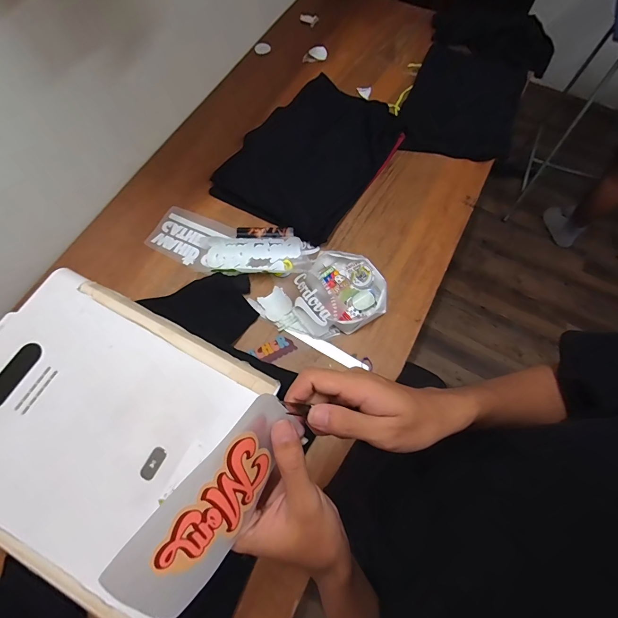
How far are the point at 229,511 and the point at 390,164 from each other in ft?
3.234

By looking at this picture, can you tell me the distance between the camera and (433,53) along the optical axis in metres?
1.161

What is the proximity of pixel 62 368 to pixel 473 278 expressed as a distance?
5.750ft

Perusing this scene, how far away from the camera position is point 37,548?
48.6 cm

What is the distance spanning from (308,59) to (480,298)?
4.330 feet

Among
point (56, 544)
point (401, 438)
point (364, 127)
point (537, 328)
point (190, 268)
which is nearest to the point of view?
point (401, 438)

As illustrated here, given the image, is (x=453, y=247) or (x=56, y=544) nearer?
(x=56, y=544)

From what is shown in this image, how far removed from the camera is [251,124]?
109.1cm

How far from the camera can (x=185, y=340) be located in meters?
0.609

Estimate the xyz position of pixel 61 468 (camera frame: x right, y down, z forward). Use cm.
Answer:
(-39.5, 25.4, 52.8)

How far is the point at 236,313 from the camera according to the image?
79.8 centimetres

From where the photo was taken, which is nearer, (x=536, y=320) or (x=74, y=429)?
(x=74, y=429)

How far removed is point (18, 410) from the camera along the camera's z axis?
1.831 feet

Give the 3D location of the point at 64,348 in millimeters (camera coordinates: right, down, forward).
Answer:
(-442, 71, 598)

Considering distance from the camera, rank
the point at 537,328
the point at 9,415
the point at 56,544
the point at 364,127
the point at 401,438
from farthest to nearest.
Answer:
the point at 537,328
the point at 364,127
the point at 9,415
the point at 56,544
the point at 401,438

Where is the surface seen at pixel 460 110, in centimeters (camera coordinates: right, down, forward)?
(53.5, -70.0, 117.0)

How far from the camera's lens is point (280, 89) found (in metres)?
1.111

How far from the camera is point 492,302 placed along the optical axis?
66.67 inches

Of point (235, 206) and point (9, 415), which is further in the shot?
point (235, 206)

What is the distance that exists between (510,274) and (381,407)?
1.794 m

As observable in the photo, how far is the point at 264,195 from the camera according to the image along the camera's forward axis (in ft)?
2.957

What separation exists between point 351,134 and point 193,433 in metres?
0.856

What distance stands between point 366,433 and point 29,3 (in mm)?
1064
